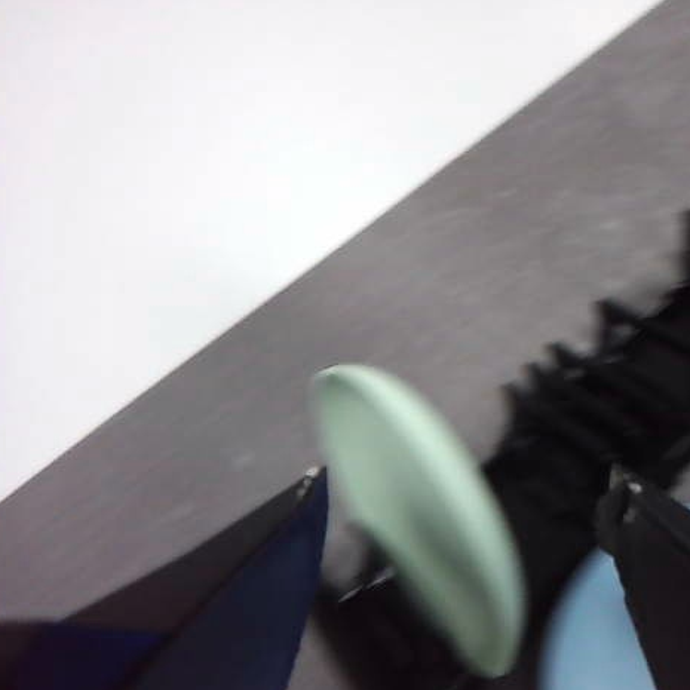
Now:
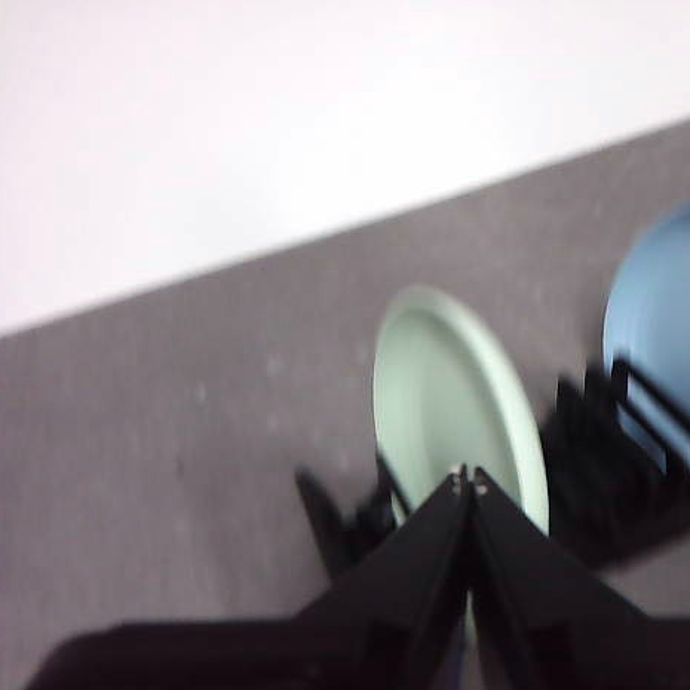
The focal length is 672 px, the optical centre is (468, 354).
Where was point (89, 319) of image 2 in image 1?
[63, 466]
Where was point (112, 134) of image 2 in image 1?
[17, 288]
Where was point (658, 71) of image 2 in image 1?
[524, 35]
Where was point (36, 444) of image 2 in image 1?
[48, 607]
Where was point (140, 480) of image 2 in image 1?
hidden
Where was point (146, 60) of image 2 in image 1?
[22, 208]
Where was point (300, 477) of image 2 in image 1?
hidden
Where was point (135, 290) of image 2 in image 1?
[97, 421]
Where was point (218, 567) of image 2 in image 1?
hidden
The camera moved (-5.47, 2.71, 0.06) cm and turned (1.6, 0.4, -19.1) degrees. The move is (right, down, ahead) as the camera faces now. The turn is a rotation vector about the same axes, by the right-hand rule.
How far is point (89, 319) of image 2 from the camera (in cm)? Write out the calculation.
In image 1: (63, 466)
Lens distortion: small
Corrected for the turn = (63, 466) rotated by (-1.6, -0.4, 19.1) degrees = (38, 345)
Disparity in x = 38 − 89 = -51 px
Pixels from centre = 38 − 468 = -430 px
Depth = (focal length × move right − pixels from centre × move ahead) ÷ disparity = (672 × (-5.47) − (-430) × 0.06) ÷ (-51) = (-3675.84 − (-25.8)) ÷ (-51) = -3650.04 ÷ (-51) = 71.6 cm
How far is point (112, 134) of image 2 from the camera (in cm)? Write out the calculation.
In image 1: (17, 288)
Lens distortion: small
Corrected for the turn = (17, 288) rotated by (-1.6, -0.4, 19.1) degrees = (56, 162)
Disparity in x = 56 − 112 = -56 px
Pixels from centre = 56 − 468 = -412 px
Depth = (focal length × move right − pixels from centre × move ahead) ÷ disparity = (672 × (-5.47) − (-412) × 0.06) ÷ (-56) = (-3675.84 − (-24.72)) ÷ (-56) = -3651.12 ÷ (-56) = 65.2 cm
